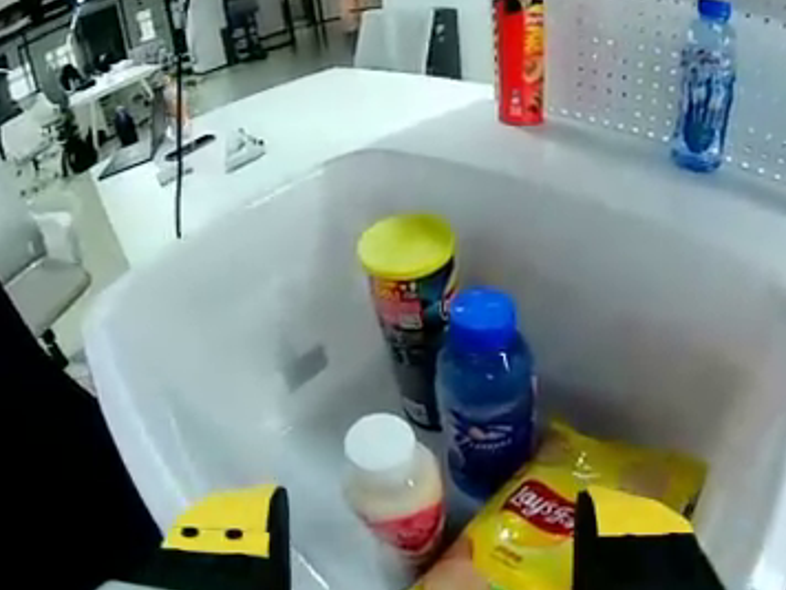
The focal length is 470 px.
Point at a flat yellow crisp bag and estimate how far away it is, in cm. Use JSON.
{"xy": [530, 588], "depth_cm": 20.9}
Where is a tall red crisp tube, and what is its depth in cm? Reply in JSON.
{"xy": [517, 47], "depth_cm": 56.3}
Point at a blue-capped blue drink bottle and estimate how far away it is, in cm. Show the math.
Position in the image: (482, 390)
Endpoints: (438, 394), (535, 394)
Span in pixels = 535 - 438 = 97 px
Physical span ≈ 6.3 cm
Depth = focal length × physical span / span in pixels = 470 × 6.3 / 97 = 30.5 cm
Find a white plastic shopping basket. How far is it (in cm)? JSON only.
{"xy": [184, 401], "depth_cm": 32.9}
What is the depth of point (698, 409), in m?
0.280
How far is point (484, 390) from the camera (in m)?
0.280
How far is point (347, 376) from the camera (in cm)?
48.3
